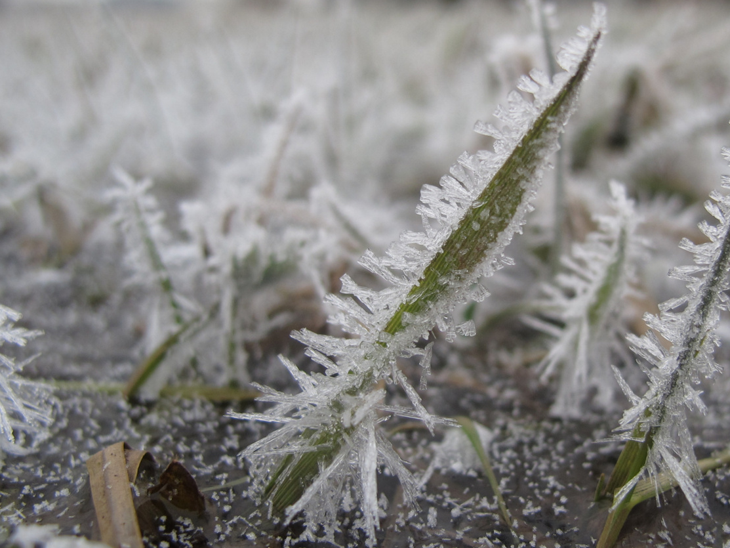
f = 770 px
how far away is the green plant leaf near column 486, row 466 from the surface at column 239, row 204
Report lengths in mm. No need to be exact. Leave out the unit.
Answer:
55
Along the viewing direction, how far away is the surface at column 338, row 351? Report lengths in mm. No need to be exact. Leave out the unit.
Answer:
72
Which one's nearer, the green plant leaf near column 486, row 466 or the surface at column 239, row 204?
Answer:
green plant leaf near column 486, row 466
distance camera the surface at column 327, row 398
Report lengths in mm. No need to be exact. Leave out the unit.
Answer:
72
